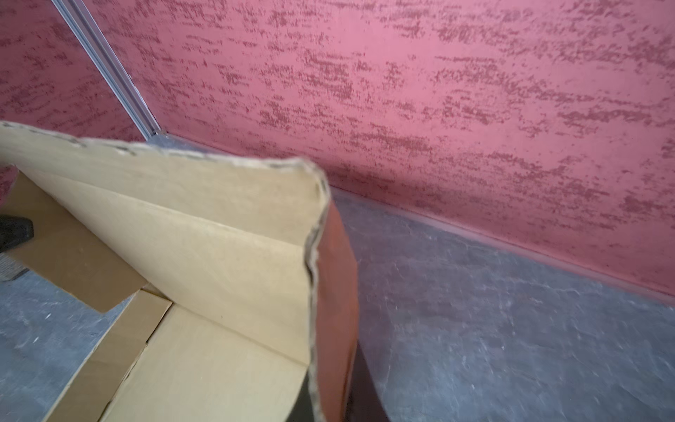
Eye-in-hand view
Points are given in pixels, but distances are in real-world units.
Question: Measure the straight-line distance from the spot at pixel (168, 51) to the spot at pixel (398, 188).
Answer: 0.499 metres

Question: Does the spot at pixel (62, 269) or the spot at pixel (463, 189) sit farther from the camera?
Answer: the spot at pixel (463, 189)

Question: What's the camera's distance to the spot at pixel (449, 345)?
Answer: 0.299 metres

